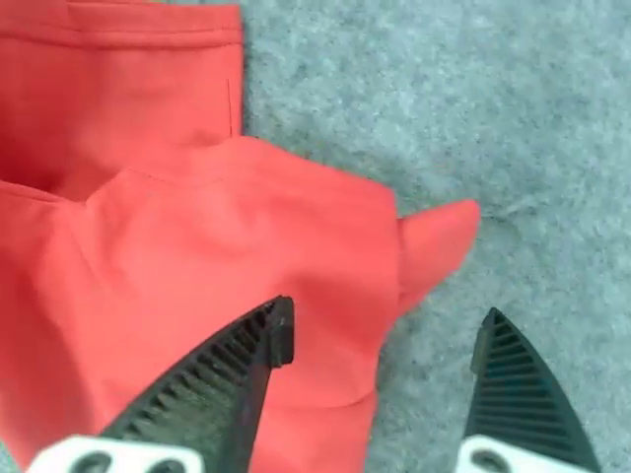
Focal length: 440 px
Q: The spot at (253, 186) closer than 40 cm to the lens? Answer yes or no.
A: Yes
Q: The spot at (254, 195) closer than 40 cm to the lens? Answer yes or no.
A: Yes
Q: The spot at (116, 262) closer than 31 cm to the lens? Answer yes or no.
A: Yes
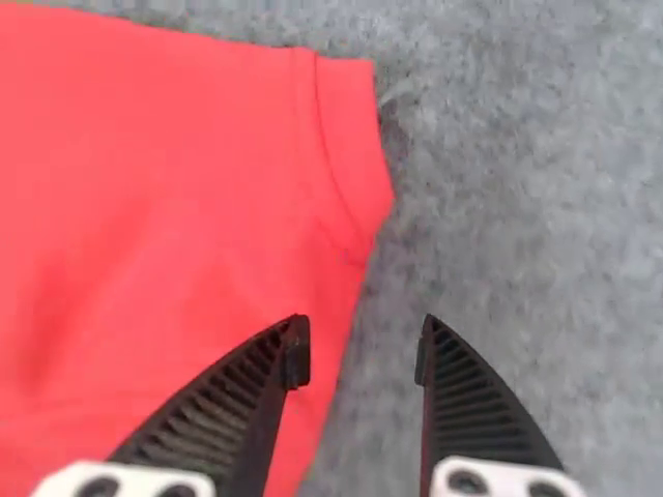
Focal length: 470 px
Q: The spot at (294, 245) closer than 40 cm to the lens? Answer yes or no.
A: Yes
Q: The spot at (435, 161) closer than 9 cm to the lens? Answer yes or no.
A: No
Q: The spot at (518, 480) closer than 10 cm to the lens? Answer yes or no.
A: Yes
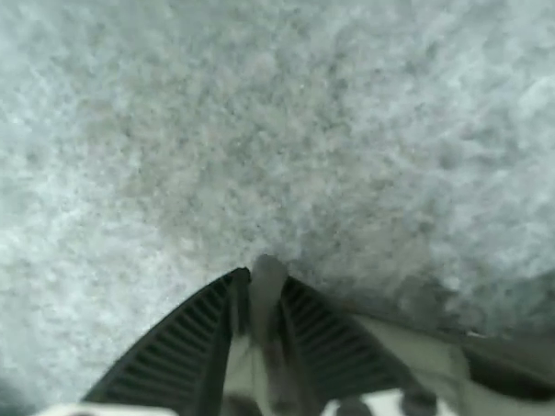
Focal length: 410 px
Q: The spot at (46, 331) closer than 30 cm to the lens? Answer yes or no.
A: Yes
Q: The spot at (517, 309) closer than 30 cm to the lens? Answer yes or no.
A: Yes
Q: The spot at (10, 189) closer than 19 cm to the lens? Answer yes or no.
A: Yes
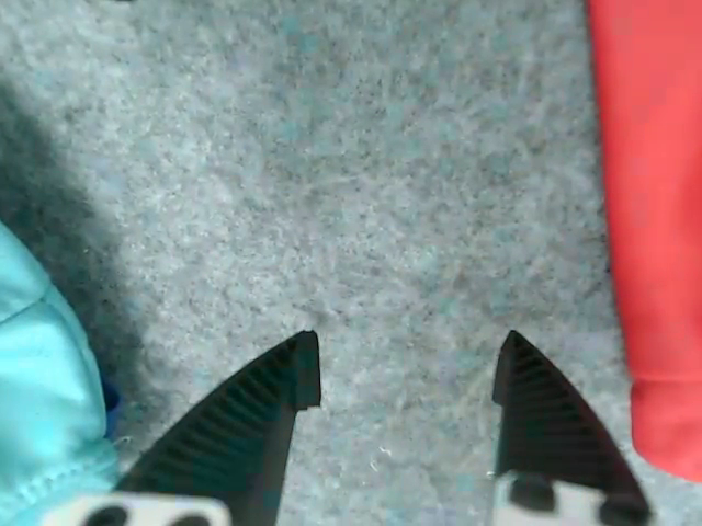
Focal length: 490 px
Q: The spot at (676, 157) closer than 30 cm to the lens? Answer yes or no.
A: Yes
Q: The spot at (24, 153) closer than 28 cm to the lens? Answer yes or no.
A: Yes
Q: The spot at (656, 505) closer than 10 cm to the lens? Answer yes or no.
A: No
